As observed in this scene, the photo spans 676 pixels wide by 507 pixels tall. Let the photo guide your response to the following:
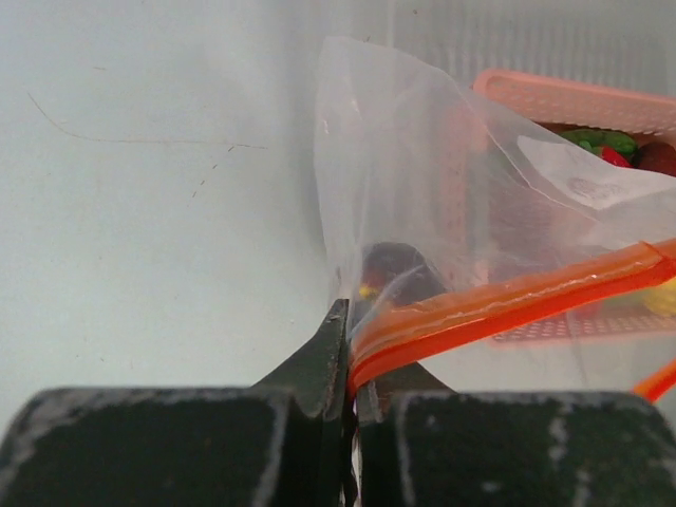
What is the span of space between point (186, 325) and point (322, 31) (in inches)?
10.46

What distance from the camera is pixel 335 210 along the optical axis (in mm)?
381

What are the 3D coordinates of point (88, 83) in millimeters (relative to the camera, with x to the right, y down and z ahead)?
(-179, -122, 332)

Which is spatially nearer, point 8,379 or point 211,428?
point 211,428

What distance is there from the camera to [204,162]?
0.35 meters

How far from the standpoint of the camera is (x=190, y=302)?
1.135ft

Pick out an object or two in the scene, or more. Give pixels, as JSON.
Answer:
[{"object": "clear bag", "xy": [415, 190]}, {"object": "zipper", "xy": [542, 290]}]

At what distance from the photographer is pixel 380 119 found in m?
0.39

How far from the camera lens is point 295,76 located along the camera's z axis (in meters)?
0.38

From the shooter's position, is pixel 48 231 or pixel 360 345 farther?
pixel 48 231

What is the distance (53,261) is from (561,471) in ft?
1.18

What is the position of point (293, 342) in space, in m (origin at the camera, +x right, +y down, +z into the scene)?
(-0.036, 0.072, 0.367)

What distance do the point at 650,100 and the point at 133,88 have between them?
0.42m

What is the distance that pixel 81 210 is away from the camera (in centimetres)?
32.7

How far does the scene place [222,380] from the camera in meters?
0.35

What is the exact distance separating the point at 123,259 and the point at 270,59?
0.19 metres

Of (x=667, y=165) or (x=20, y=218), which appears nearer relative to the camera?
(x=20, y=218)

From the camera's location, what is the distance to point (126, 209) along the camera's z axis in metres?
0.34
